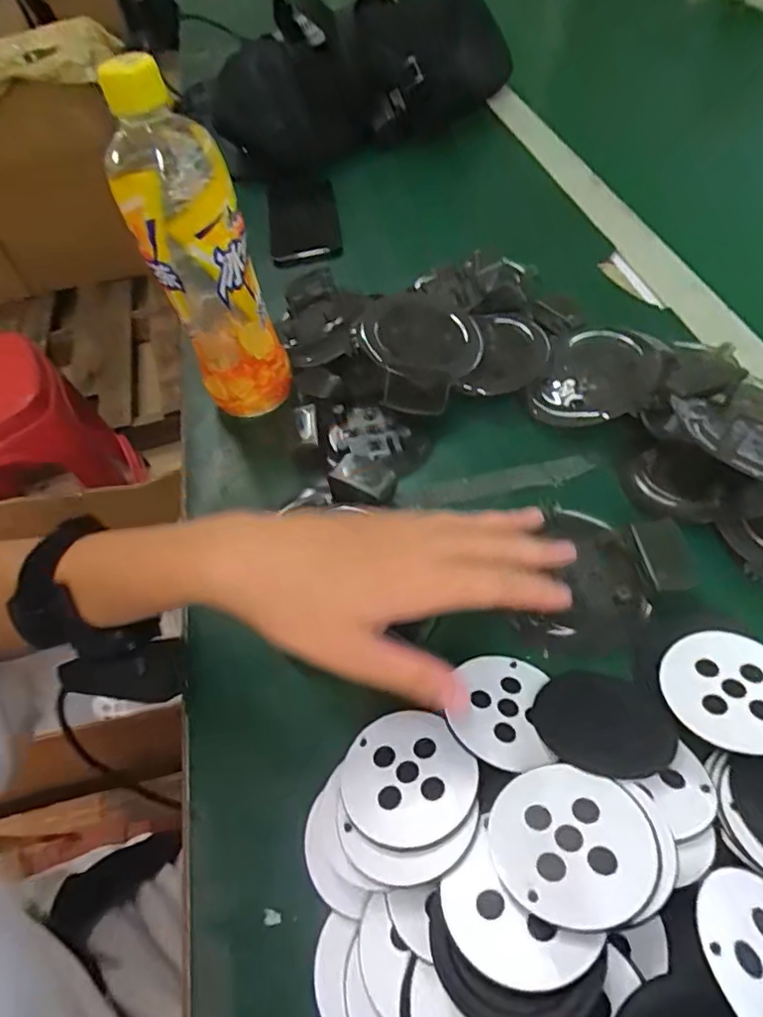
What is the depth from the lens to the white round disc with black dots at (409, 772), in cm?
26.5
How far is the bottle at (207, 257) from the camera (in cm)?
37.8
